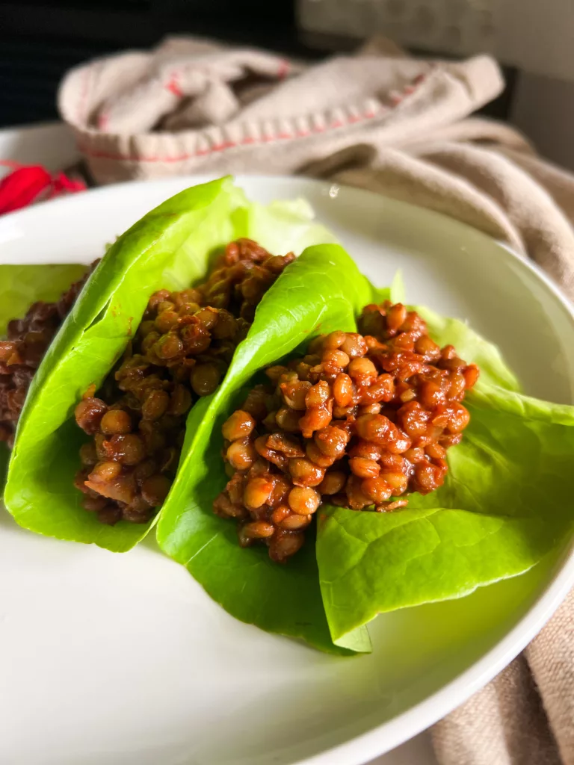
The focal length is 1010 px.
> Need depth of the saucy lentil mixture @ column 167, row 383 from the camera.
Roughly 25.9 centimeters.
